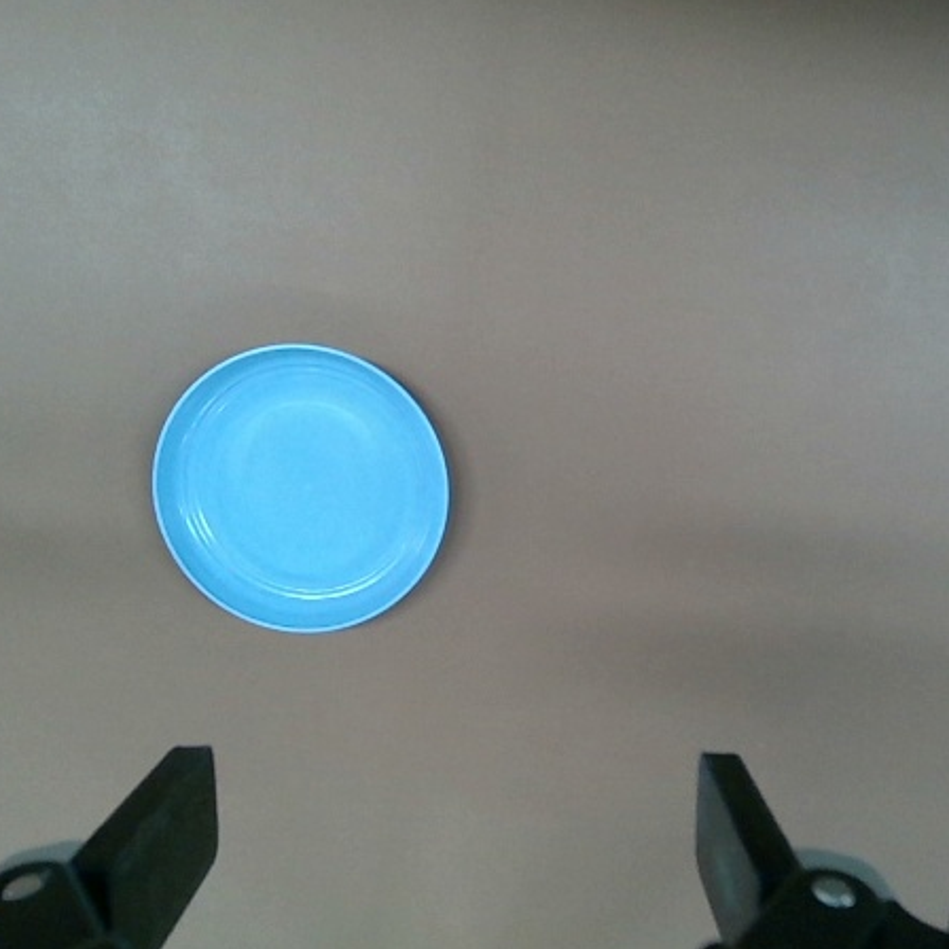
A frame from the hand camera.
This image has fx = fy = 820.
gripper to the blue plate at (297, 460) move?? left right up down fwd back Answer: 0.137 meters to the left, 0.019 meters up and 0.406 meters forward in the gripper frame.
